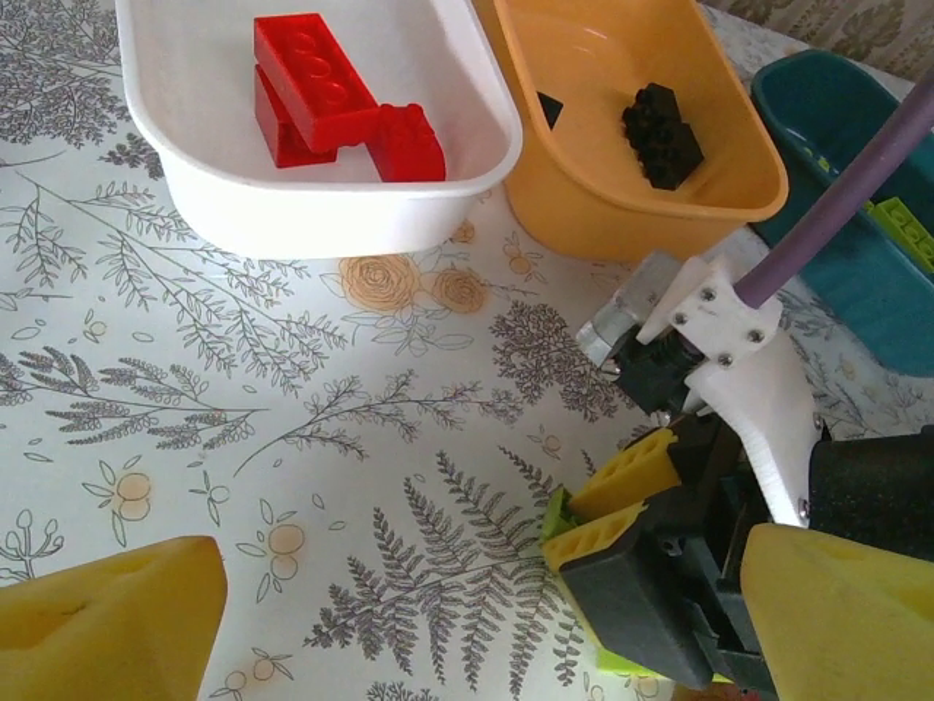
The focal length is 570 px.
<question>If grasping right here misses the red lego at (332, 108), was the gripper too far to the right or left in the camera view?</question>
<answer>right</answer>
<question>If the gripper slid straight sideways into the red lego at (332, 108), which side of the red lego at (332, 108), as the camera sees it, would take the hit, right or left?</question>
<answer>right</answer>
